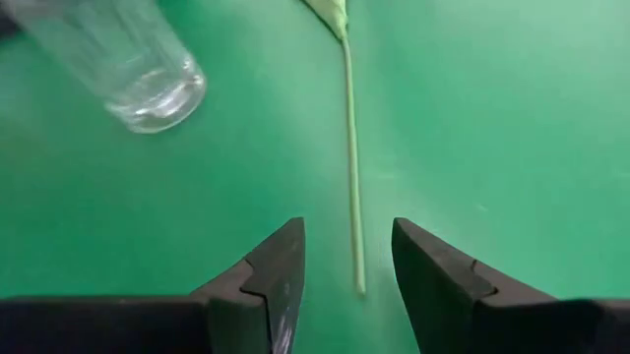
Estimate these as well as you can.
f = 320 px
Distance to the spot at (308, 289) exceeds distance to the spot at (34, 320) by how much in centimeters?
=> about 11.7cm
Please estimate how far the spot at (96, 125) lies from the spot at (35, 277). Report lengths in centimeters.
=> about 11.6cm
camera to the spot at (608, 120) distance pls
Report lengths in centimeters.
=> about 16.4cm
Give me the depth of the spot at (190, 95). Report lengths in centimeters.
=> about 23.0cm
